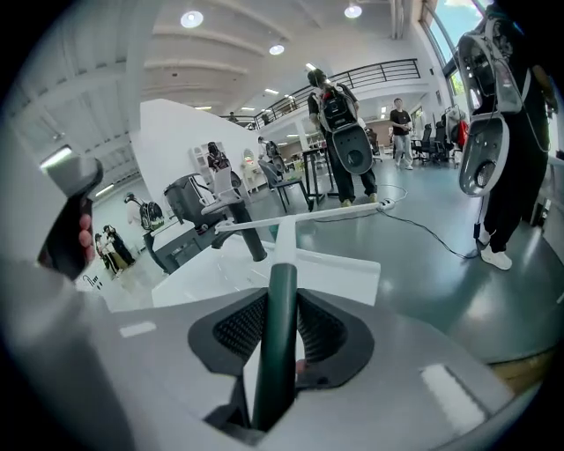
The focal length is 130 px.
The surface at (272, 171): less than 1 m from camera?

Nope

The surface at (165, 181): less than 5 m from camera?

Yep

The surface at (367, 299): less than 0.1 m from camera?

Nope

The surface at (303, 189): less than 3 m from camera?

Yep

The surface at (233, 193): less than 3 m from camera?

Yep

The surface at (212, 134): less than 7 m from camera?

Yep

